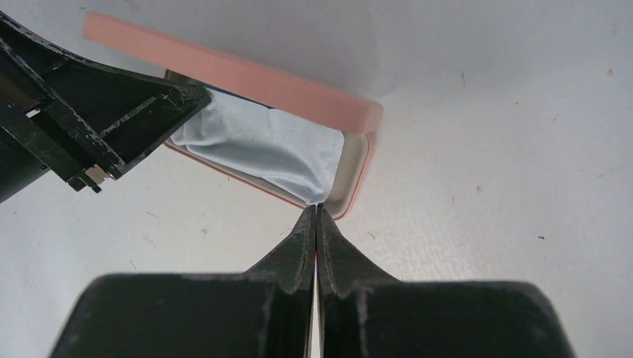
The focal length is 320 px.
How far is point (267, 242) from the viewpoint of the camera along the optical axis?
25.8 centimetres

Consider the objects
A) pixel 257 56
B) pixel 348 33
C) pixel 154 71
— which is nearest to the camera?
pixel 348 33

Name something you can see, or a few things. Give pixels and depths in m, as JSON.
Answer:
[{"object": "light blue cloth", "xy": [261, 146], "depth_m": 0.231}]

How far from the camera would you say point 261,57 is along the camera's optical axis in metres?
0.225

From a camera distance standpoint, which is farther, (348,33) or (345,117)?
(348,33)

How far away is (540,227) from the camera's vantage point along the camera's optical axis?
0.624 ft

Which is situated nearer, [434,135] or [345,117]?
[345,117]

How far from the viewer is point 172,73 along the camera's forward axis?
0.783 ft

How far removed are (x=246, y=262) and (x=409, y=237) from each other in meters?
0.136

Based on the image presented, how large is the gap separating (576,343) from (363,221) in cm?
15.0

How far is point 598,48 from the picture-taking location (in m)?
0.163

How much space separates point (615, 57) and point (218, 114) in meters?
0.238

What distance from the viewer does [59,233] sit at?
0.347 m

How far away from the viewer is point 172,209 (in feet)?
0.934

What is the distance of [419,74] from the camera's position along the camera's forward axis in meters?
0.194

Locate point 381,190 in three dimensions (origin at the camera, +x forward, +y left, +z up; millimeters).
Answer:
(218, -42, -8)

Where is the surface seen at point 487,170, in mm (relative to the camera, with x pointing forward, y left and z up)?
(193, -101, 5)

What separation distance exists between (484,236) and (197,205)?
22.1cm
